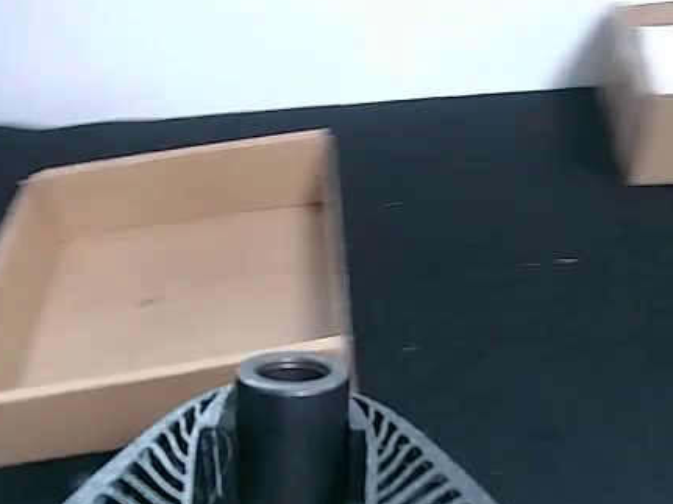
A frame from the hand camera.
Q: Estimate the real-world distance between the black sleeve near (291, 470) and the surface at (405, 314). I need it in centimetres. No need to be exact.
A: 22 centimetres.
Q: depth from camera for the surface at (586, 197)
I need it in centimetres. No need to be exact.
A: 37 centimetres.
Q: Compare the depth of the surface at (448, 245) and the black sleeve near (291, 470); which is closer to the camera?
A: The black sleeve near (291, 470).
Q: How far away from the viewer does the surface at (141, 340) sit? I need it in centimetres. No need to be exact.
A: 33 centimetres.
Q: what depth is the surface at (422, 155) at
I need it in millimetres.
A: 421 millimetres.
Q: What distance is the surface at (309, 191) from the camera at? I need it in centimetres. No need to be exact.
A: 37 centimetres.
